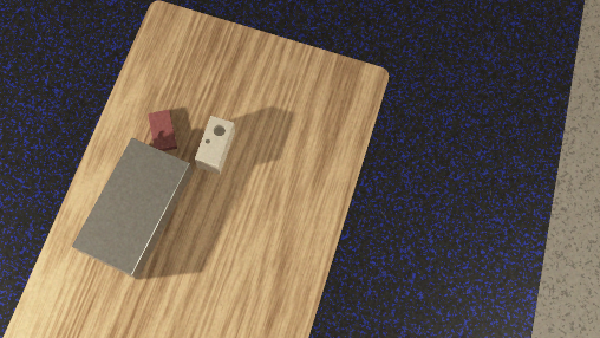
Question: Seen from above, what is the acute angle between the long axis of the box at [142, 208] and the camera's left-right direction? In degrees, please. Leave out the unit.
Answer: 66

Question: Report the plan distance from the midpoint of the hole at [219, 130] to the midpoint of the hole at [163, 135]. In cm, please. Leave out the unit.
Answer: 9.1

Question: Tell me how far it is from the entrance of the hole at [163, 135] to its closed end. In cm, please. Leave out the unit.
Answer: 0.4

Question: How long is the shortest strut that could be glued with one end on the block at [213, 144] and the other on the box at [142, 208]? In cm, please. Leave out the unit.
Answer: 1.1

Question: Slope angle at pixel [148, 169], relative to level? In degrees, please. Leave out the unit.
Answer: 0

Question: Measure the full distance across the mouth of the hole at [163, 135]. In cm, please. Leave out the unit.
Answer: 1.8

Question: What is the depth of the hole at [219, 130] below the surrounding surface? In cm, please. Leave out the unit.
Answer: 1.0

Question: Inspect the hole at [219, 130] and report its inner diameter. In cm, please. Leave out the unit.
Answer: 1.9

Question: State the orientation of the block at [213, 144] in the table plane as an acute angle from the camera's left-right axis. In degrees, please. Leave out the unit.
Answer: 73

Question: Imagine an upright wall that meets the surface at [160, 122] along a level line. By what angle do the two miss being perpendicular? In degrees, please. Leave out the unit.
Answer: 0

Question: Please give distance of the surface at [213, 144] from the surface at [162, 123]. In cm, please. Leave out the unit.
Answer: 10.1

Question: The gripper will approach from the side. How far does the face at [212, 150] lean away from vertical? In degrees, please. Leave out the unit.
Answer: 89

